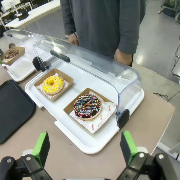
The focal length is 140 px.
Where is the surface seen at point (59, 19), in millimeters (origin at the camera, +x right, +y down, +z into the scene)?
(-807, -1937, 3312)

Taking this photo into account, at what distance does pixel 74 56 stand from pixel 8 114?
1.340 ft

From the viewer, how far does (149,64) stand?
5.750 ft

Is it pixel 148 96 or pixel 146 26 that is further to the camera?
pixel 146 26

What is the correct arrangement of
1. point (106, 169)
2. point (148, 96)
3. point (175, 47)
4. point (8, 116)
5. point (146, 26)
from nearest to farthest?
point (106, 169), point (148, 96), point (8, 116), point (175, 47), point (146, 26)

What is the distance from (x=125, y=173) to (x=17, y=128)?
51.0 cm

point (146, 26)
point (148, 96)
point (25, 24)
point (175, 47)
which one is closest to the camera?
point (148, 96)

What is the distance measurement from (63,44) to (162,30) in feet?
8.740

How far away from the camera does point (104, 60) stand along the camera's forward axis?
38.0 cm

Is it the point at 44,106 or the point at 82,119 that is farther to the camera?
the point at 44,106

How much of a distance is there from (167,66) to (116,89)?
5.646 feet

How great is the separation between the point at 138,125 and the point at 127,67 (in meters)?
0.195

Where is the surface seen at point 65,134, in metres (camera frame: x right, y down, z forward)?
(-0.079, 0.141, 0.412)

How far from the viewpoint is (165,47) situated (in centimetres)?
193.7

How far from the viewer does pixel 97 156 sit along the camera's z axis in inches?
14.64

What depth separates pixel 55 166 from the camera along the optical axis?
36.6cm

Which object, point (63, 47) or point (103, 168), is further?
point (63, 47)

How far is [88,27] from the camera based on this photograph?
61.5cm

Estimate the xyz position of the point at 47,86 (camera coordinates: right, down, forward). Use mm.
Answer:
(-179, -15, 548)

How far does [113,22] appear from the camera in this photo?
0.535 meters

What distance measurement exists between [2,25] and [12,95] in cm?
387.4

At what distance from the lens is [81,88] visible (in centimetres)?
54.5

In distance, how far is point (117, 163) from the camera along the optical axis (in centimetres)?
34.8
